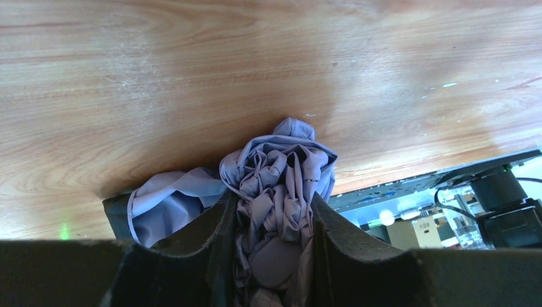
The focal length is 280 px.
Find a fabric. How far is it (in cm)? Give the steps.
Pixel: (178, 194)
Endpoints: (129, 227), (212, 172)
Size in the image = sqrt((212 - 129)**2 + (227 - 172)**2) = 100 px
Physical size ~ 5.2 cm
Distance = focal length * physical size / size in the image = 280 * 5.2 / 100 = 14.6 cm
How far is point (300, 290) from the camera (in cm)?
10.2
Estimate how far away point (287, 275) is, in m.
0.107
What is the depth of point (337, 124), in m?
0.155
